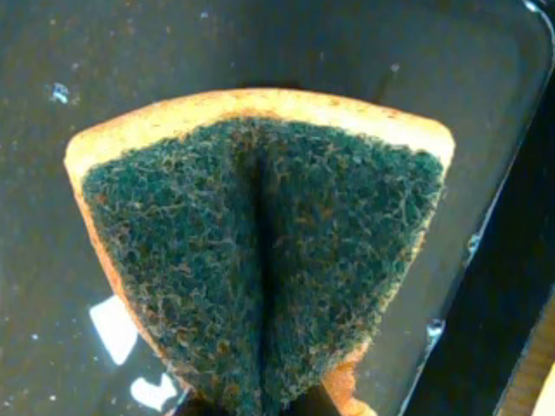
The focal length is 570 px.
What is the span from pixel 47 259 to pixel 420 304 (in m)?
0.12

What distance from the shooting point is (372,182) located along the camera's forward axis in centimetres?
7.9

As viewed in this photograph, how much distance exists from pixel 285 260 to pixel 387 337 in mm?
121

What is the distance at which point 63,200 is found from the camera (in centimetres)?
17.9

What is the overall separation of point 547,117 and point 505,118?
0.47 inches

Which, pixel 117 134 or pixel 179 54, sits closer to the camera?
pixel 117 134

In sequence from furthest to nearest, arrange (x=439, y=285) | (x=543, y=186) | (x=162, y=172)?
(x=439, y=285), (x=543, y=186), (x=162, y=172)

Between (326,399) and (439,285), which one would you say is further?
(439,285)

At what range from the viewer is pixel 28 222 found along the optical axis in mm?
179

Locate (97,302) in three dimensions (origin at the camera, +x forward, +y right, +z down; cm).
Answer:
(18.6, -6.0, 3.1)

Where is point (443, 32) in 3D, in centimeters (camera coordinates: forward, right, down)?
(17.5, 5.1, -5.5)

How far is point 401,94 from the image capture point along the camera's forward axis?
0.18m

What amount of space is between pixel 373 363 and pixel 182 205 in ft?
0.45

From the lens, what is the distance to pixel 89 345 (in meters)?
0.19

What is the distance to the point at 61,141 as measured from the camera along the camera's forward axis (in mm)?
175

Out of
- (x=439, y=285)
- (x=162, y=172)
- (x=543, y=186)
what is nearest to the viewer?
(x=162, y=172)

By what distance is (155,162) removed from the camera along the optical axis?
3.00 inches

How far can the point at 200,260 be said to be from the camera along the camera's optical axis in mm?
78

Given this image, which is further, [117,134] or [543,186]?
[543,186]

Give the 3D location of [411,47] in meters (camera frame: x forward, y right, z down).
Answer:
(0.176, 0.042, -0.050)

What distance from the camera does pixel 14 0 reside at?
167 millimetres

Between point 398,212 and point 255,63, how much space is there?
0.11 meters
